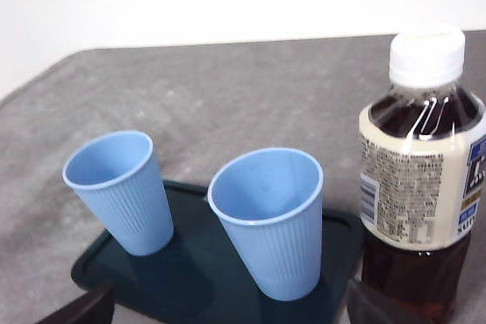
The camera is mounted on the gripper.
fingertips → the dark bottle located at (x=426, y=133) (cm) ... 12.4
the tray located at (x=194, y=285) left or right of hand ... left
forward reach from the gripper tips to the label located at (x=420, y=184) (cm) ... 8.0
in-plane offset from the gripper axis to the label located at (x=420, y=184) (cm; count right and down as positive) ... 9.3, -0.8
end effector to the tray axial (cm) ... 20.6
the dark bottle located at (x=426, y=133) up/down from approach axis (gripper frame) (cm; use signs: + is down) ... -3.4
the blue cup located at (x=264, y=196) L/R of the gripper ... right
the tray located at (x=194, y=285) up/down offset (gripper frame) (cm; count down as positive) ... 13.4
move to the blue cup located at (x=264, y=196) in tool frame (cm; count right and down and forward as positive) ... 2.9, 4.6, 20.7
